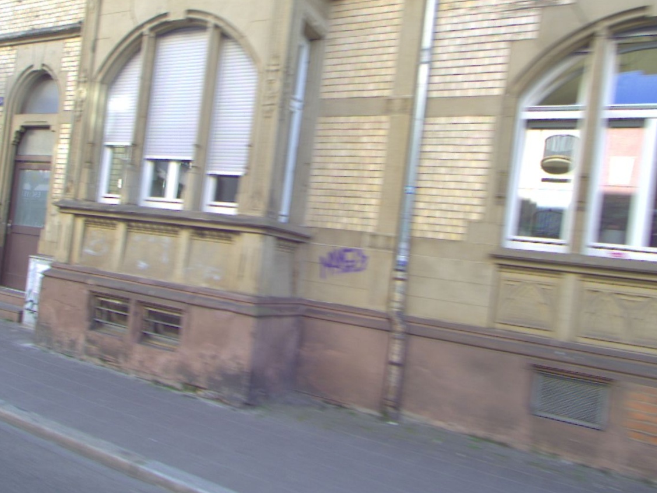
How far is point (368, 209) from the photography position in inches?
255

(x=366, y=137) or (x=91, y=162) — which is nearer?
(x=366, y=137)

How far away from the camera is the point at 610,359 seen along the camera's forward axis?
17.9 feet

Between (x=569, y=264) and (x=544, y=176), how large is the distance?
19.5 ft

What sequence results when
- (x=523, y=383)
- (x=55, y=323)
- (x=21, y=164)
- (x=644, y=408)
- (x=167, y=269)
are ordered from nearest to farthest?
(x=644, y=408) < (x=523, y=383) < (x=167, y=269) < (x=55, y=323) < (x=21, y=164)

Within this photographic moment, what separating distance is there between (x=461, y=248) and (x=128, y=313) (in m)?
3.82

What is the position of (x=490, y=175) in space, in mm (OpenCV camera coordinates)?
(1629, -684, 6081)

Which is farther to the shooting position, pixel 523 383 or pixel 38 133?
pixel 38 133

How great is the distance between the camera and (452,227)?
6176 mm

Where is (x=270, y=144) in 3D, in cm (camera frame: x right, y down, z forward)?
(-60, -100, 590)

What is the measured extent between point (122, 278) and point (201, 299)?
1222 mm

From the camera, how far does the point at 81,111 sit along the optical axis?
7.08 m

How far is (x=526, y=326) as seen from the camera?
583cm

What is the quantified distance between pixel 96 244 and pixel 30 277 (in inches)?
76.5

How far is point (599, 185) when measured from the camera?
595 cm

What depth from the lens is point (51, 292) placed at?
22.8ft

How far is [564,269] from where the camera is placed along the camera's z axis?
5.68 metres

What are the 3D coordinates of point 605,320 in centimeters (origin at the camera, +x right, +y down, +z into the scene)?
(252, 66, 557)

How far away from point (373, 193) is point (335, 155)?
65 centimetres

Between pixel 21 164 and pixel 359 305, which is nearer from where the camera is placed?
pixel 359 305

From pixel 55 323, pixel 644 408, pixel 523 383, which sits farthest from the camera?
pixel 55 323

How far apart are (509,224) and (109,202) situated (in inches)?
190

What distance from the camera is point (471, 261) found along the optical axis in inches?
238
